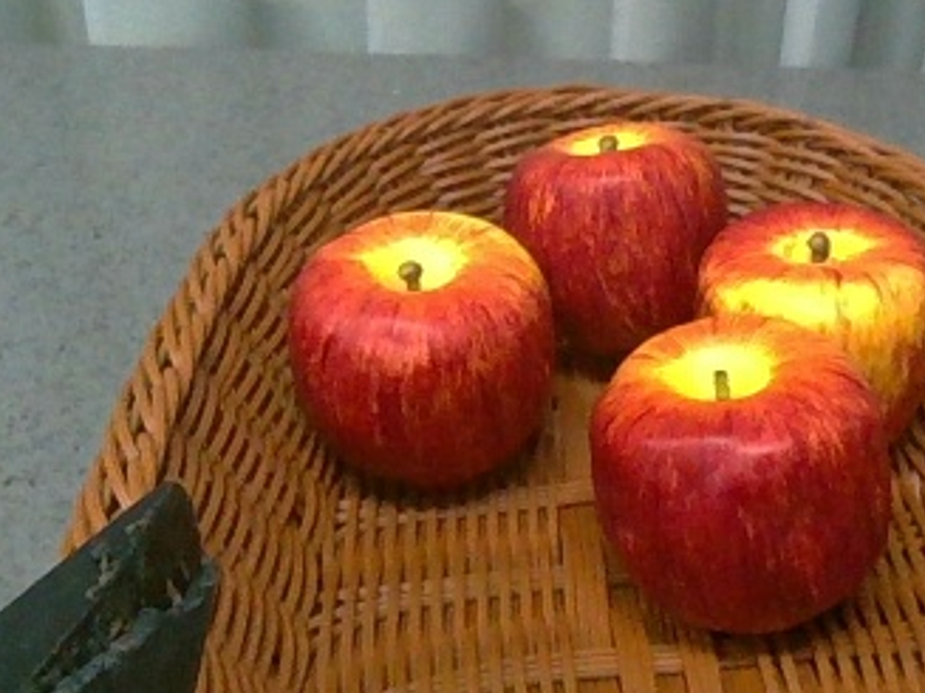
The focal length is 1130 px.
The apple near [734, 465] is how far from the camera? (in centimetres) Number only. 24
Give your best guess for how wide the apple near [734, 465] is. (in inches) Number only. 3
